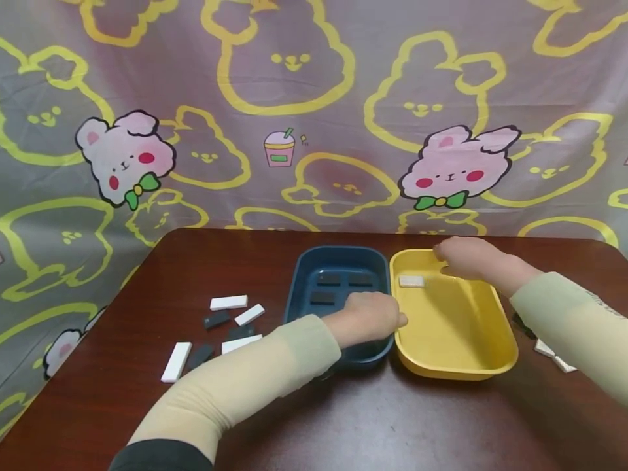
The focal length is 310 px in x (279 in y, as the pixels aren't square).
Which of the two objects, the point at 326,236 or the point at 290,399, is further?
the point at 326,236

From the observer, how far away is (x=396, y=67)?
42.4cm

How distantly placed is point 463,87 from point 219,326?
57.4cm

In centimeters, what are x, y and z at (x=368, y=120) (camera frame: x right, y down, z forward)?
(8.6, -20.0, 47.9)

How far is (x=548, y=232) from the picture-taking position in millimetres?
636

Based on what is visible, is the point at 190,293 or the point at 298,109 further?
the point at 190,293

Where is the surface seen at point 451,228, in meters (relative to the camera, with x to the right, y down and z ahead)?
(0.302, -0.017, 0.668)

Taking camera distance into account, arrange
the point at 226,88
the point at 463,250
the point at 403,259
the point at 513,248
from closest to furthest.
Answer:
the point at 463,250 → the point at 226,88 → the point at 403,259 → the point at 513,248

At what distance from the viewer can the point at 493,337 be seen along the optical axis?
0.475 meters

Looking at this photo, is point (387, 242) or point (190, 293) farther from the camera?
point (387, 242)

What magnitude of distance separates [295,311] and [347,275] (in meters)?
0.129

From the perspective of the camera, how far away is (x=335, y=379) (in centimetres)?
45.3

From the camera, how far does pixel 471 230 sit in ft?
2.207

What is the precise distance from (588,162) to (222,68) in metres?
0.620

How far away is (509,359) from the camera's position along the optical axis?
0.443 meters

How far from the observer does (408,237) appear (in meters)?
0.724

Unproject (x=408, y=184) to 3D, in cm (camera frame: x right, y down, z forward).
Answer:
(17.8, -10.6, 57.2)

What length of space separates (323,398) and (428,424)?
14.4cm

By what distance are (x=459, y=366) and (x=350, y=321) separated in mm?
205

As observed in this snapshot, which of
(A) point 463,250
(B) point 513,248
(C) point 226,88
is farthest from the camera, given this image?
(B) point 513,248

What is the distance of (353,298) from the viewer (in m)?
0.437

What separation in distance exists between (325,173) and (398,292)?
0.939ft

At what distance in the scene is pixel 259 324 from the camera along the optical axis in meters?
0.536
